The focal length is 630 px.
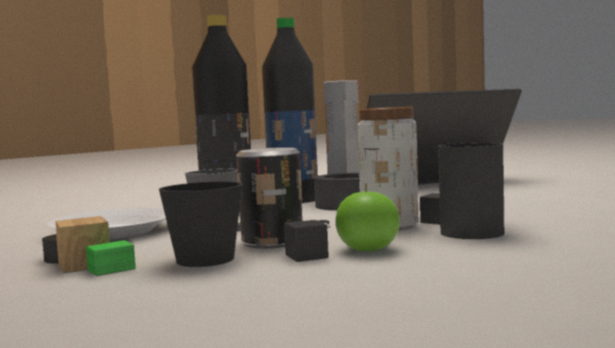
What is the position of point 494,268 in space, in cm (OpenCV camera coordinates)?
(17.4, 8.7, 58.5)

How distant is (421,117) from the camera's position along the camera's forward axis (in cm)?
114.8

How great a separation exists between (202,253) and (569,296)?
1.125ft

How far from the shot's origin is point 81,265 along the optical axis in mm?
646

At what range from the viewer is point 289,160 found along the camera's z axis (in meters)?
0.710

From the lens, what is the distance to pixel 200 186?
70.2 centimetres

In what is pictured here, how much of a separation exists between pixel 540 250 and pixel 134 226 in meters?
0.482

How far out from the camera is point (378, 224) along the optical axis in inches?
25.44

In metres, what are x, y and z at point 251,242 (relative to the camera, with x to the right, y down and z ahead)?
(-0.064, 0.078, 0.717)

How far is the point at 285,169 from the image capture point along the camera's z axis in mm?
708

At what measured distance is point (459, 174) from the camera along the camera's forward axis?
712mm

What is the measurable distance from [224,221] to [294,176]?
115 mm

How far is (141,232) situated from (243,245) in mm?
172

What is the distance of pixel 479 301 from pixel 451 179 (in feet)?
0.822

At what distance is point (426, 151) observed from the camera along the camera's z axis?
47.27 inches

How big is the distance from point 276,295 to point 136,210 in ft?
1.521

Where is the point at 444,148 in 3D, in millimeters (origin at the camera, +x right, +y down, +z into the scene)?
(158, -29, 724)

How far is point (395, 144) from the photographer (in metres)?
0.767
